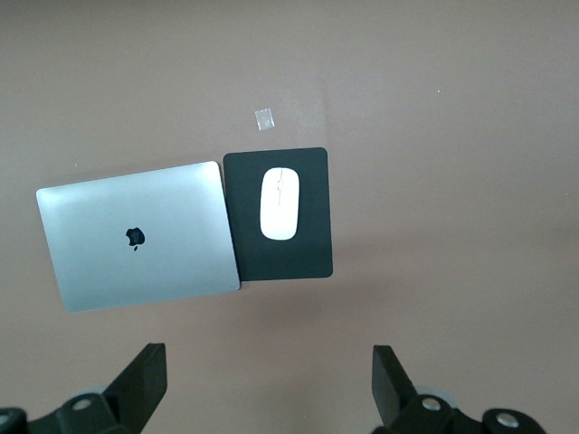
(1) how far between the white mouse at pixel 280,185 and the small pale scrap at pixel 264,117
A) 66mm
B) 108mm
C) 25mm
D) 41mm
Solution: B)
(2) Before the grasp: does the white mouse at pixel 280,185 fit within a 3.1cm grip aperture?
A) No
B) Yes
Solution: A)
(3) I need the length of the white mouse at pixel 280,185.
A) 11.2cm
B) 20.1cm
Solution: A)
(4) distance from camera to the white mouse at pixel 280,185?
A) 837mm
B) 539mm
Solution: B)
